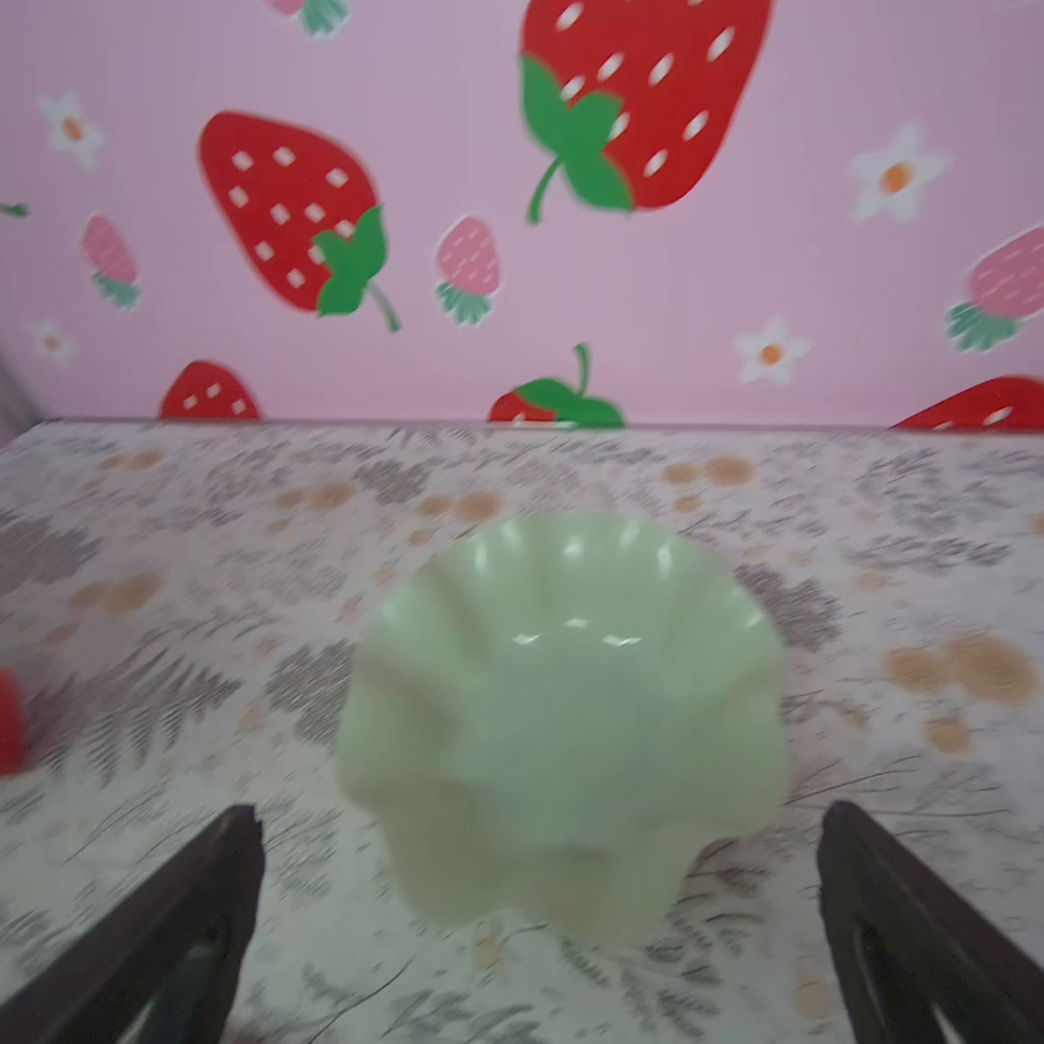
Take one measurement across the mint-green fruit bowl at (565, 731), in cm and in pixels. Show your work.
True size ≈ 21.1 cm
Opposite edges: (348, 699), (787, 750)
Size in pixels = √((787 − 348)² + (750 − 699)²) = 442 px
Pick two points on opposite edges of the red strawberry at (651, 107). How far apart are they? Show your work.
True size ≈ 16.1 cm
Opposite edges: (524, 107), (736, 107)
Size in pixels = 736 − 524 = 212 px
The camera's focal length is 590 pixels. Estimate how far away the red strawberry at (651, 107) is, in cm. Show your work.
Distance = focal length × true size / size in pixels = 590 × 16.1 / 212 = 44.8 cm
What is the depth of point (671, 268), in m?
0.510
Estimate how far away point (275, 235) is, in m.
0.580
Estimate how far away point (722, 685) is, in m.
0.312
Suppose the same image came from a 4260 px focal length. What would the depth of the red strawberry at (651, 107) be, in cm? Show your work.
Distance = focal length × true size / size in pixels = 4260 × 16.1 / 212 = 323.5 cm
